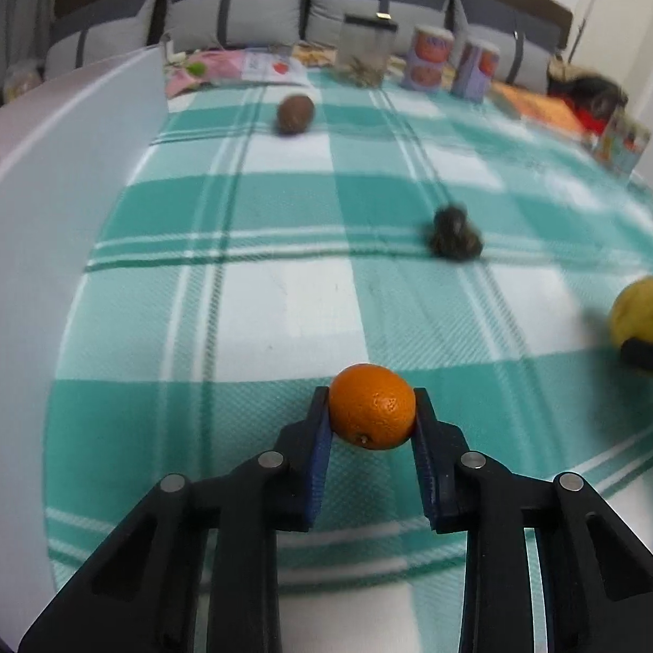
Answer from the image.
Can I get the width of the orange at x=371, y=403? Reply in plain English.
The width across the orange at x=371, y=403 works out to 2.9 cm.
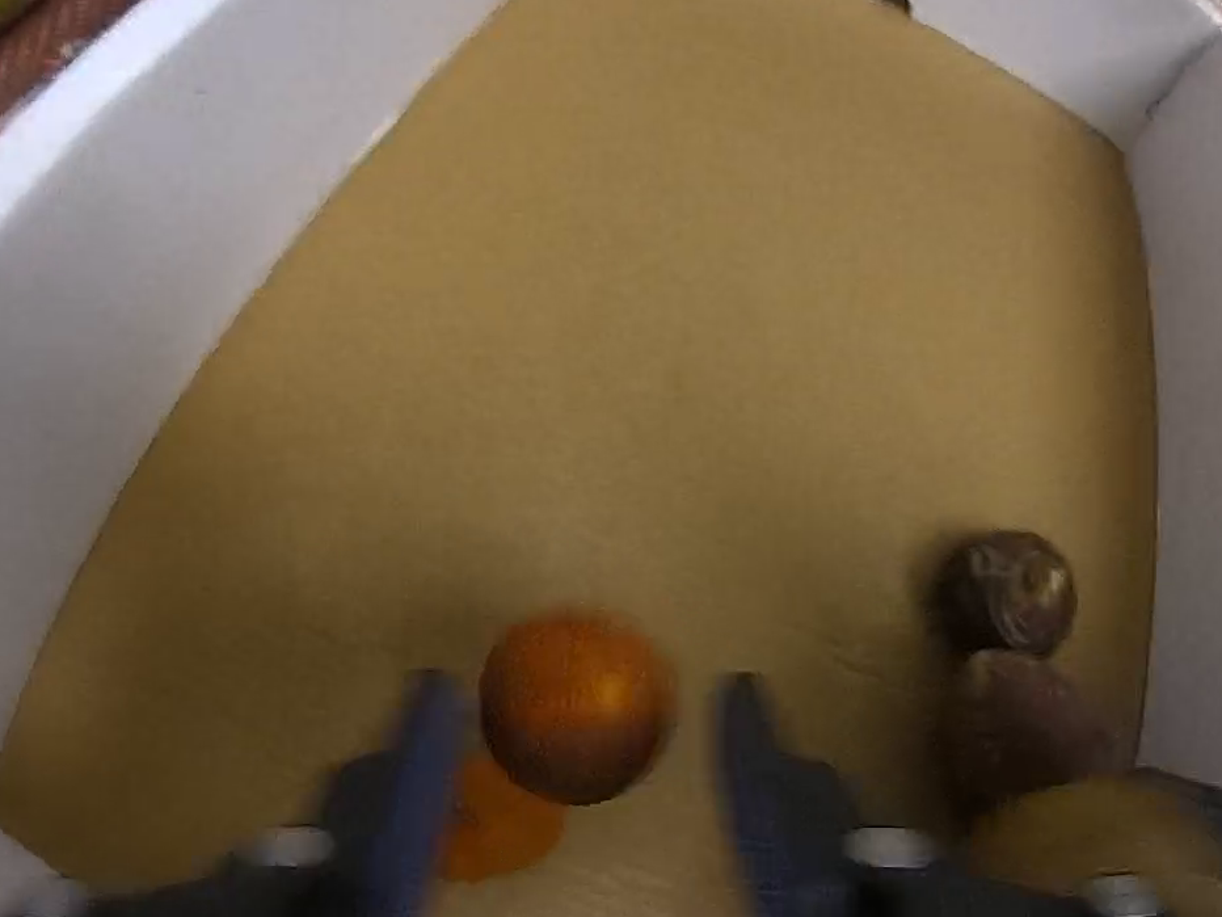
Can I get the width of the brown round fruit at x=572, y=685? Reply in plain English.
The width across the brown round fruit at x=572, y=685 works out to 2.7 cm.
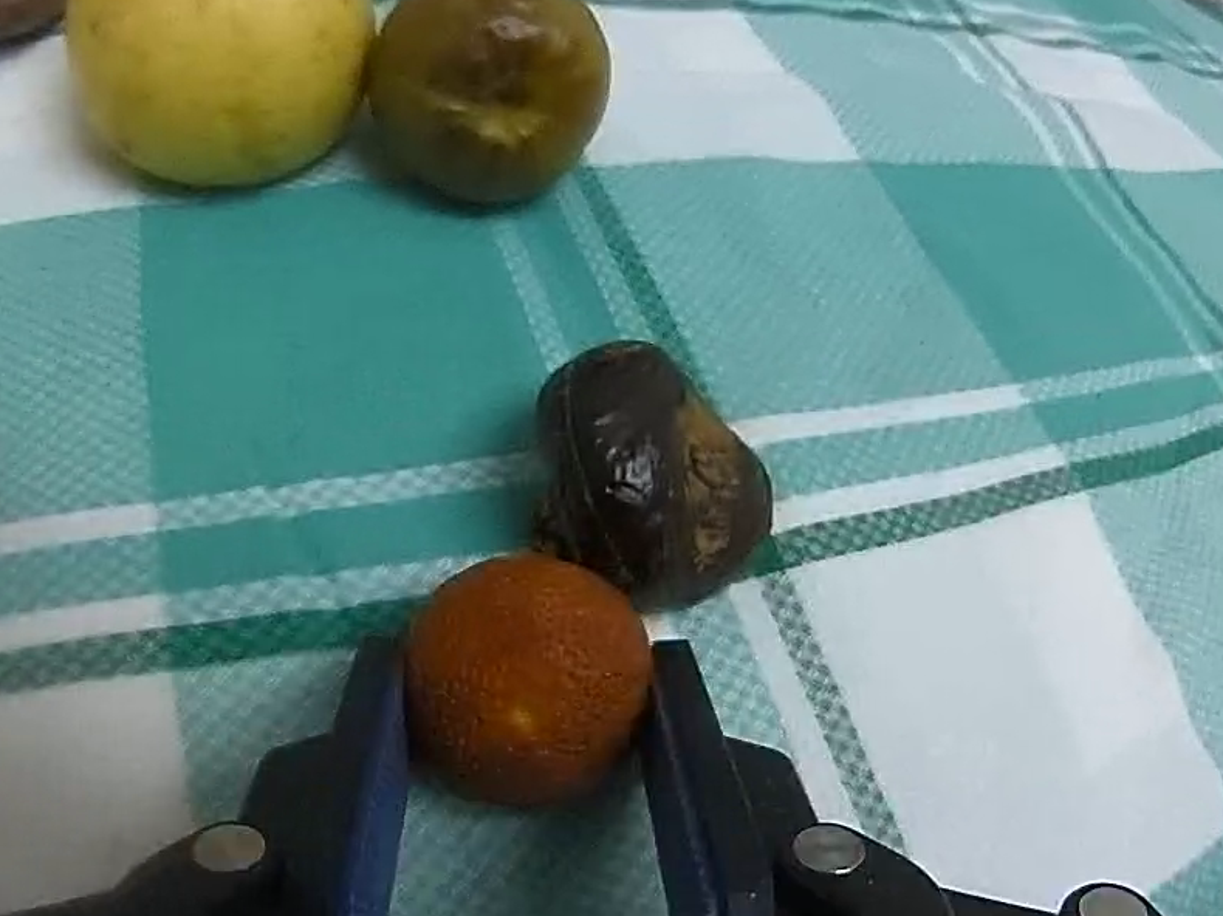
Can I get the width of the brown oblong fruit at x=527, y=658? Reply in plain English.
The width across the brown oblong fruit at x=527, y=658 works out to 3.0 cm.
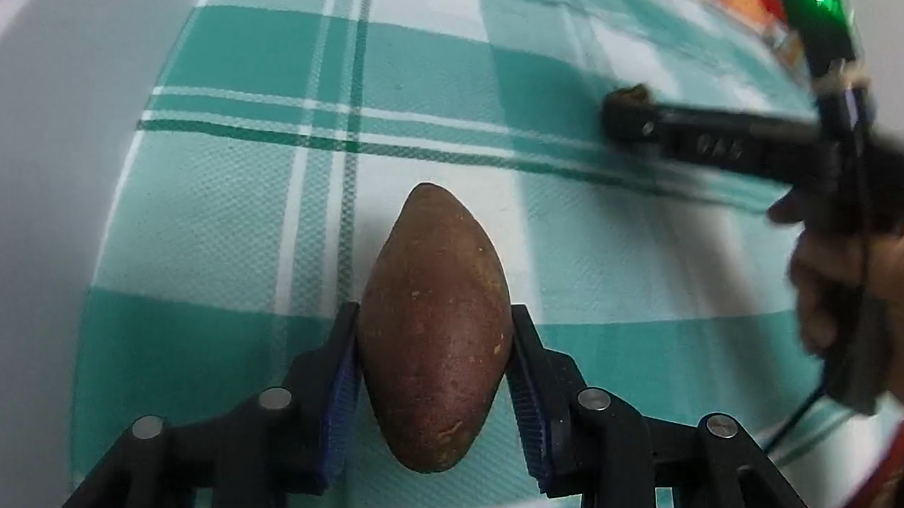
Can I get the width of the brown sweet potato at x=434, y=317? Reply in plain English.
The width across the brown sweet potato at x=434, y=317 works out to 3.8 cm.
